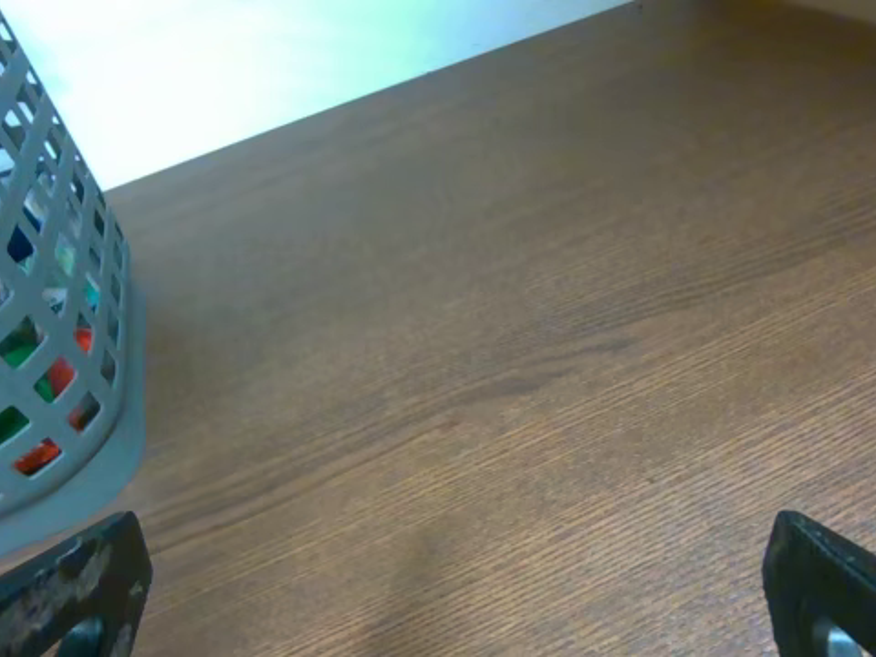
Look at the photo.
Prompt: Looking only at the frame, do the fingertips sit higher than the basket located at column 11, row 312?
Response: No.

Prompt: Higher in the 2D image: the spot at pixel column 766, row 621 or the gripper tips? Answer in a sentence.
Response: In the 2D image, the gripper tips appear higher than the spot at pixel column 766, row 621.

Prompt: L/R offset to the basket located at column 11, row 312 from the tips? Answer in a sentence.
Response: The TCP must translate sideways to align with the basket located at column 11, row 312, by 0.172 meters left.

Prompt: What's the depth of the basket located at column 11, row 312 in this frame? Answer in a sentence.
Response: Looking through the camera, the basket located at column 11, row 312 is about 0.223 meters away.

